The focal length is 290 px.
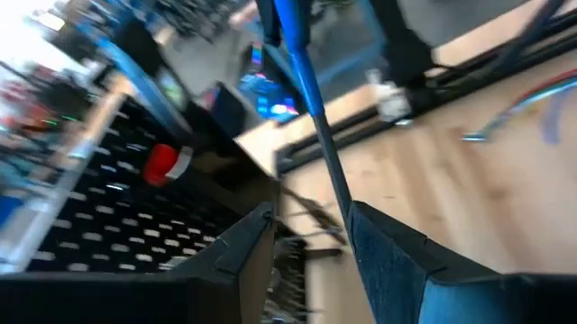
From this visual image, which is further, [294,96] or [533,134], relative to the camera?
[294,96]

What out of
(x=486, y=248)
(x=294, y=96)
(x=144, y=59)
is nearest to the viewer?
(x=144, y=59)

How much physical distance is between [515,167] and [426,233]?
166 millimetres

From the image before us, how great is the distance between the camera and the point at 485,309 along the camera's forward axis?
4.4 centimetres

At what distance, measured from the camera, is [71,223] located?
22.2 cm

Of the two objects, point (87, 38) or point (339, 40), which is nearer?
point (339, 40)

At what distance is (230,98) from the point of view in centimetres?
251.9

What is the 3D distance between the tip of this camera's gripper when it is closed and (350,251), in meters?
0.450

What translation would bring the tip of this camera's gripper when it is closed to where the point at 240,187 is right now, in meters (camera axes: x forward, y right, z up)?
(0.174, -0.058, -0.004)

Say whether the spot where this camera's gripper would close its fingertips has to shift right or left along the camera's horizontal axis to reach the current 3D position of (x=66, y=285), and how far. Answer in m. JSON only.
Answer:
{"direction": "left", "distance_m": 0.037}

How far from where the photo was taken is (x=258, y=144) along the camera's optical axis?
902 mm

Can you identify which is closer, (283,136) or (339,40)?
(283,136)

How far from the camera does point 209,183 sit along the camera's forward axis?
0.812 ft

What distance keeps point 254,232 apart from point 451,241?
452mm

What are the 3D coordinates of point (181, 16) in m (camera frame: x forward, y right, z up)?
(4.784, -1.791, 2.441)

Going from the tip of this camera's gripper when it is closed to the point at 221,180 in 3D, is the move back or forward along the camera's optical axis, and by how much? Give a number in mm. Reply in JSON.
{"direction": "forward", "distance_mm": 151}

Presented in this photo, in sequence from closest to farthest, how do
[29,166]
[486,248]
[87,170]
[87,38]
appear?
[87,170]
[486,248]
[29,166]
[87,38]

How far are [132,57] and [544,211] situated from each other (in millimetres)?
511

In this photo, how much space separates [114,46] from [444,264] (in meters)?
0.218

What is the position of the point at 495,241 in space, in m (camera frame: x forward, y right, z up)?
(0.406, 0.288, -0.109)

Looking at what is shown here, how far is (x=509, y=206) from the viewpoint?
419mm

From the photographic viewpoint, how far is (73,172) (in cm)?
23.7

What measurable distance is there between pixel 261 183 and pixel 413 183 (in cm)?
32.5

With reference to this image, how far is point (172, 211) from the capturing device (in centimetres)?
30.6

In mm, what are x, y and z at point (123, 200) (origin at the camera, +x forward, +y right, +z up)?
(264, -152, -33)

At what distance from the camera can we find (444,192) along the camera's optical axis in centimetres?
48.6

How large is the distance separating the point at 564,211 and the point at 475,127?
18.9 cm
